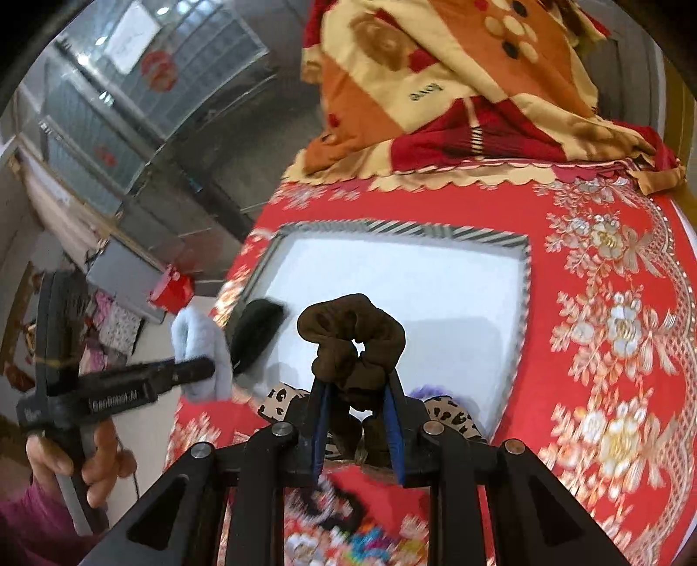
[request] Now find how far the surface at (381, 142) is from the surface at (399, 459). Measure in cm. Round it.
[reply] 45 centimetres
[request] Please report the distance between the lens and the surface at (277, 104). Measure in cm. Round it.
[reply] 58 centimetres
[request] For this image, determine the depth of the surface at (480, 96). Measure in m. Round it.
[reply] 0.29 metres
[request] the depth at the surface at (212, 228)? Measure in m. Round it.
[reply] 1.21 metres
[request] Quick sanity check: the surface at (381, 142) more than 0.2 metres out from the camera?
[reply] Yep
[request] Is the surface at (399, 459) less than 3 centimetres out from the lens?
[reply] Nope
